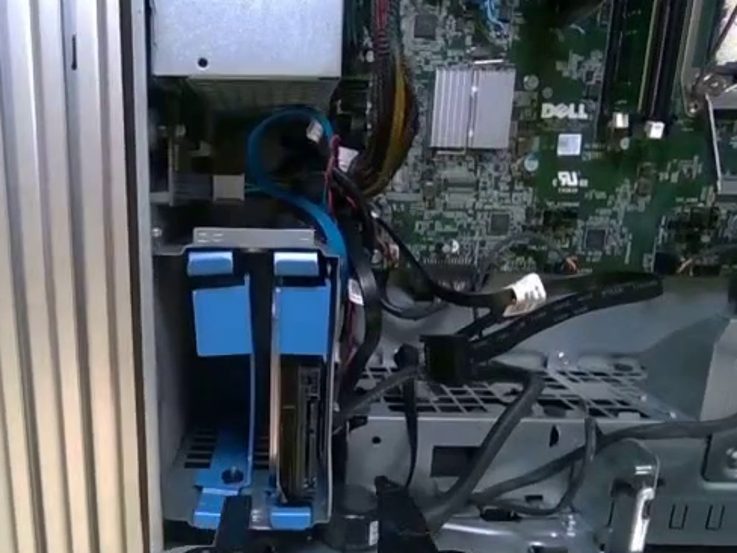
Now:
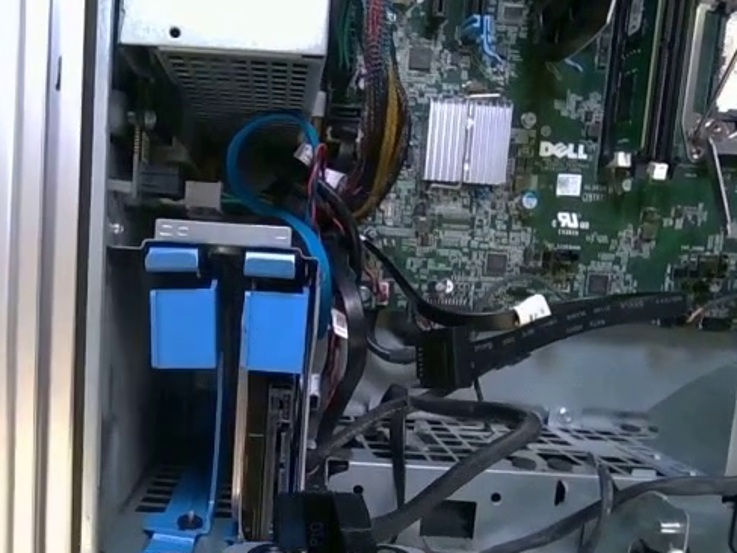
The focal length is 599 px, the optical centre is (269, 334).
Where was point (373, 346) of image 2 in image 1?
[386, 306]
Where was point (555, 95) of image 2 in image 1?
[557, 57]
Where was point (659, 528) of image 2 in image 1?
[634, 470]
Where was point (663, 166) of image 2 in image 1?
[660, 125]
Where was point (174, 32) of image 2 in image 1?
[202, 62]
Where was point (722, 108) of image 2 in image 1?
[721, 61]
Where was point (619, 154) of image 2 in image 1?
[618, 116]
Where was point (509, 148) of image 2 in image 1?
[512, 112]
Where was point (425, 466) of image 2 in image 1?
[435, 417]
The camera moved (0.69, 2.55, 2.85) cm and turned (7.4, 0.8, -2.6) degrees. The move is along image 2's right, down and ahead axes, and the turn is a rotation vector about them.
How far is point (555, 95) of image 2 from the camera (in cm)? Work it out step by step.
In image 1: (557, 57)
Lens distortion: small
Corrected for the turn = (557, 57) rotated by (-7.4, -0.8, 2.6) degrees = (543, 160)
Parallax in y = 160 - 95 = 65 px
Pixels from centre = 160 - 334 = -174 px
Depth = (focal length × move down - pixels from centre × move ahead) / parallax = (599 × 2.55 - (-174) × 2.85) / 65 = (1527.45 - (-495.9)) / 65 = 2023.35 / 65 = 31.1 cm
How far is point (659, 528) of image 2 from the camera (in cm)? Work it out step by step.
In image 1: (634, 470)
Lens distortion: small
Corrected for the turn = (634, 470) rotated by (-7.4, -0.8, 2.6) degrees = (629, 570)
Parallax in y = 570 - 528 = 42 px
Pixels from centre = 570 - 334 = 236 px
Depth = (focal length × move down - pixels from centre × move ahead) / parallax = (599 × 2.55 - 236 × 2.85) / 42 = (1527.45 - 672.6) / 42 = 854.85 / 42 = 20.4 cm
